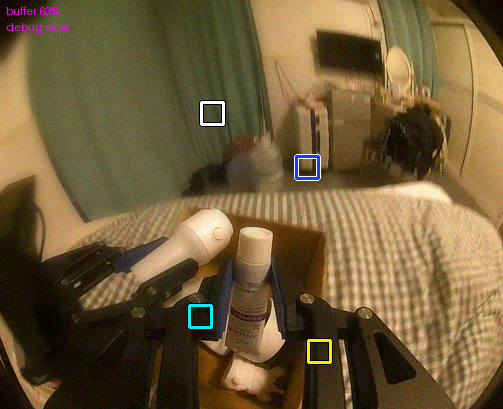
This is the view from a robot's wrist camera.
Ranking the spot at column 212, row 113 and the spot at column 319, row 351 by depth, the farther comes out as the spot at column 212, row 113.
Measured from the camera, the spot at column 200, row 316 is 7.2 centimetres away.
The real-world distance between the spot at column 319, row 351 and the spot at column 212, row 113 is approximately 219.4 centimetres.
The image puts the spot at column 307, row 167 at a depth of 171.0 centimetres.
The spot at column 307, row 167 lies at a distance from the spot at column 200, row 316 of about 178.4 centimetres.
